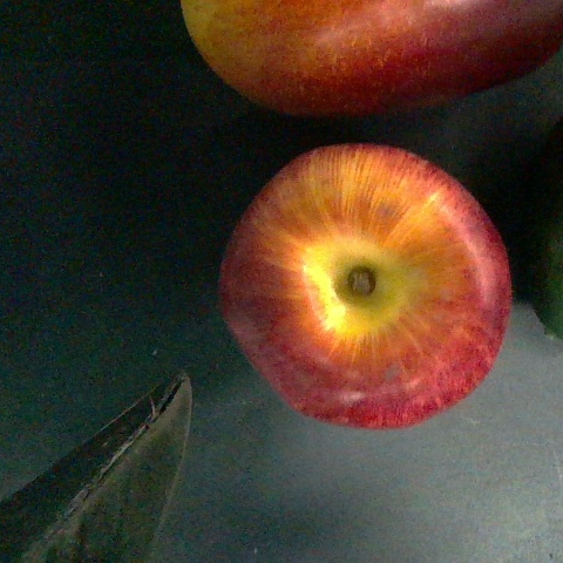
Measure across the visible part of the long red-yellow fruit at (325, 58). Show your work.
Physical span ≈ 9.6 cm
Edges: (204, 58), (549, 58)
Apparent span = 549 - 204 = 345 px
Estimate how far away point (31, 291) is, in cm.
17.8
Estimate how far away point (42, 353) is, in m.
0.177
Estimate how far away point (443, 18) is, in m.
0.106
